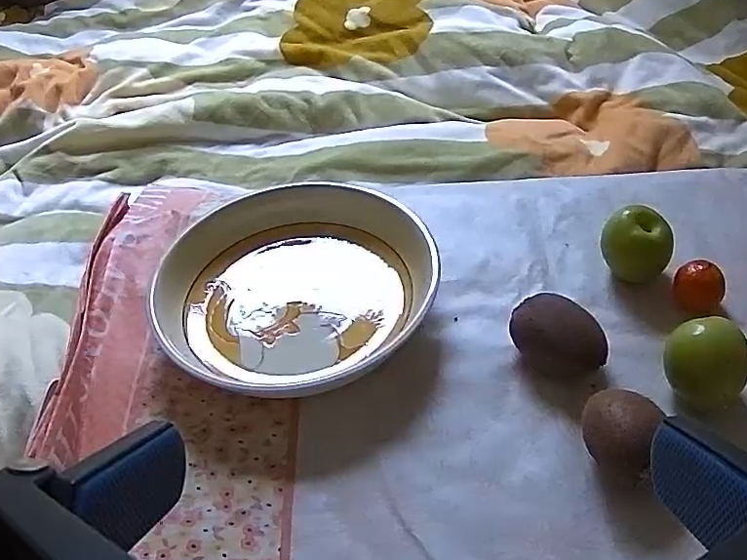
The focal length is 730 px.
Could a parallel gripper set to 3 cm close around the green apple at [637, 238]?
No.
